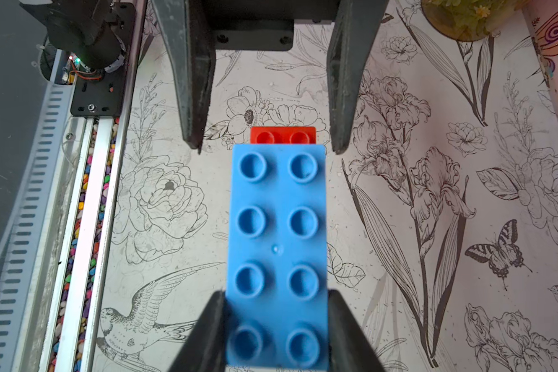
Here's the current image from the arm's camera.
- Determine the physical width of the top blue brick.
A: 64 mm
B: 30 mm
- B
